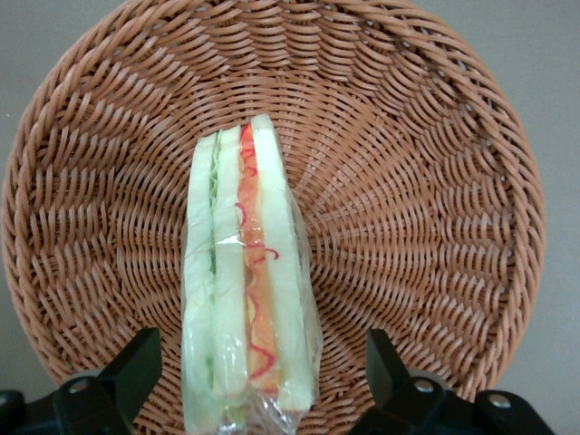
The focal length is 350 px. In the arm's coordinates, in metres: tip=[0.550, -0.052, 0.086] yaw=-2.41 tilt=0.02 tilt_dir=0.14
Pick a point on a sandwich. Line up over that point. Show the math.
Sandwich: pixel (247, 290)
Where the gripper would land: (266, 334)
Error right in the image ≈ -0.005 m
Error up in the image ≈ 0.029 m
Image right, in the arm's axes = (cos(yaw), sin(yaw)) = (cos(-2.41), sin(-2.41)) = (-0.744, -0.668)
Image up, in the arm's axes = (-sin(yaw), cos(yaw)) = (0.668, -0.744)
Move = error right × image right + error up × image up = -0.005 × (-0.744, -0.668) + 0.029 × (0.668, -0.744) = (0.023, -0.018) m
New position = tip + move = (0.550, -0.052) + (0.023, -0.018) = (0.573, -0.070) m
Distance to move = √(0.023² + (-0.018)²) = 0.029 m
Lined up already (within 0.02 m)? 0.029 ≥ 0.02, so no
